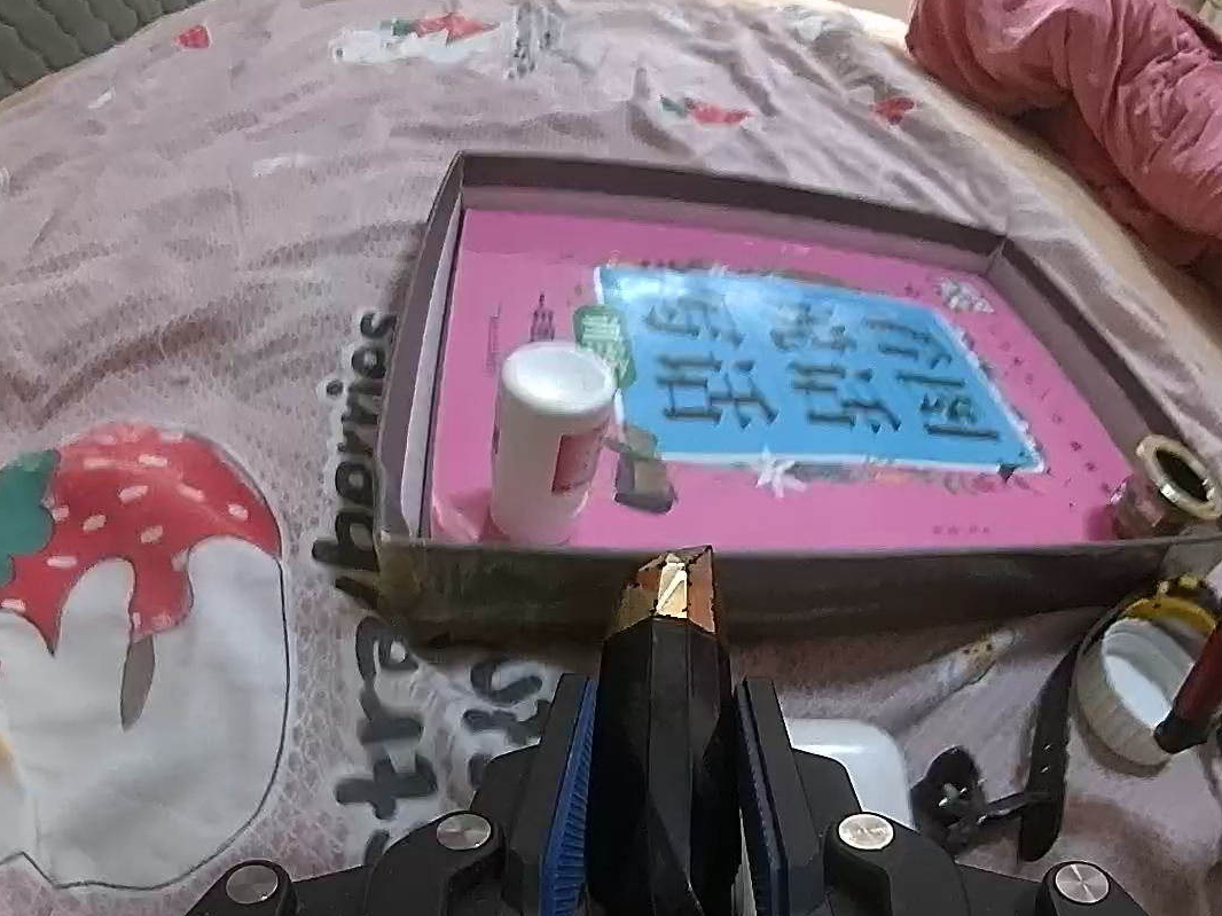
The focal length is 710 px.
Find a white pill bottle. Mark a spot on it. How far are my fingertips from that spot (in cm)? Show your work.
Where the fingertips would meet: at (671, 697), depth ≈ 13.1 cm
White pill bottle: at (548, 445), depth ≈ 15.7 cm
Ahead = object depth − fingertip depth = 15.7 − 13.1 = 2.6 cm
Right of the fingertips ≈ -2.8 cm
Down from the fingertips ≈ -5.0 cm
Straight-line distance = √(ahead² + right² + down²) = √(2.6² + (-2.8)² + (-5.0)²) = 6.3 cm
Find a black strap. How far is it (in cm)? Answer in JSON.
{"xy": [1052, 749], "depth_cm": 17.2}
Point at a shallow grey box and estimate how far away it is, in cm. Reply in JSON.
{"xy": [800, 582], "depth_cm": 16.8}
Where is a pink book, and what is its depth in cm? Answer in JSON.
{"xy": [800, 405], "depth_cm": 24.7}
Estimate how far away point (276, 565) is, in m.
0.15
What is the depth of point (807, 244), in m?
0.34
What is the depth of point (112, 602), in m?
0.14
